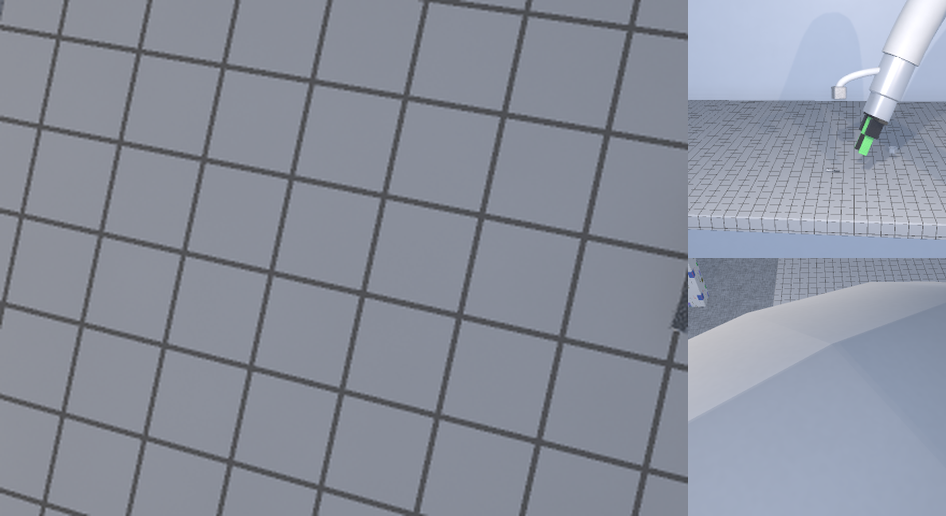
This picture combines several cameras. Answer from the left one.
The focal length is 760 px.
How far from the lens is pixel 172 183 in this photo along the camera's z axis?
0.596 ft

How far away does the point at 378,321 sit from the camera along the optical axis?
0.165 meters

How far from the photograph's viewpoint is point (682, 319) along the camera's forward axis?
0.462ft

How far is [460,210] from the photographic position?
0.161m

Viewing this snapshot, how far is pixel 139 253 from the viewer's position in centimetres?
18.3

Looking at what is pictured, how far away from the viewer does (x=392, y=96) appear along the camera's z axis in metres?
0.167

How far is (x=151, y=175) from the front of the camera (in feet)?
0.602

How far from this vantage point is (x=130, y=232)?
184 millimetres

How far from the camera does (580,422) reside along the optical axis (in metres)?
0.151

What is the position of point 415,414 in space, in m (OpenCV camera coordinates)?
(0.015, 0.034, 0.161)
